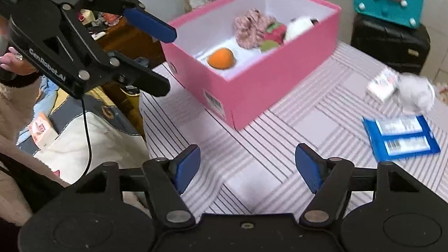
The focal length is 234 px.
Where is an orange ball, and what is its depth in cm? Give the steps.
Pixel: (221, 58)
Opposite edges: (216, 50), (226, 69)
Size in the image = sqrt((226 - 216)^2 + (69 - 50)^2) = 21 px
Actual size ≈ 4.2 cm
Distance = focal length * actual size / size in the image = 234 * 4.2 / 21 = 46.8 cm
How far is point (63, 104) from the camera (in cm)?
74.5
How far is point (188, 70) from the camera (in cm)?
35.2
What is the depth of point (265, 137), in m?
0.348
